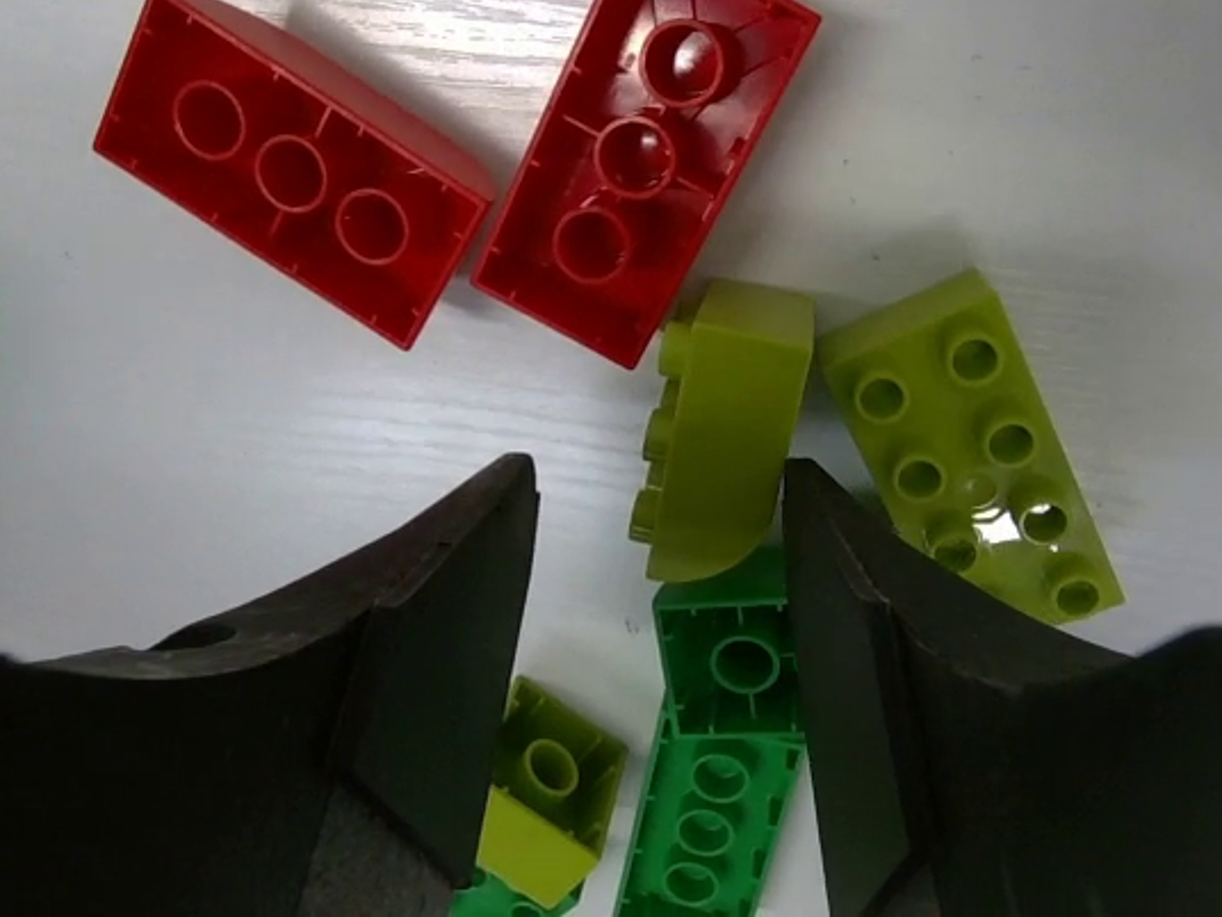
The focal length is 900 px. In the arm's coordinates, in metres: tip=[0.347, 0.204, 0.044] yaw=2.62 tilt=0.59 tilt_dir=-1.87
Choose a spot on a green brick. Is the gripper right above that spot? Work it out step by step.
Green brick: at (935, 393)
Where the gripper would land: (656, 476)
Gap right in the picture ≈ 0.046 m
Gap up in the picture ≈ 0.012 m
Picture right, in the arm's axes = (cos(yaw), sin(yaw)) = (cos(2.62), sin(2.62)) = (-0.867, 0.498)
Picture up, in the arm's axes = (-sin(yaw), cos(yaw)) = (-0.498, -0.867)
Move = gap right · picture right + gap up · picture up = 0.046 · (-0.867, 0.498) + 0.012 · (-0.498, -0.867) = (-0.046, 0.013) m
New position = tip + move = (0.347, 0.204) + (-0.046, 0.013) = (0.301, 0.217) m
Length of the move = √((-0.046)² + 0.013²) = 0.048 m
Lined up (within 0.02 m)? 0.048 ≥ 0.02, so no
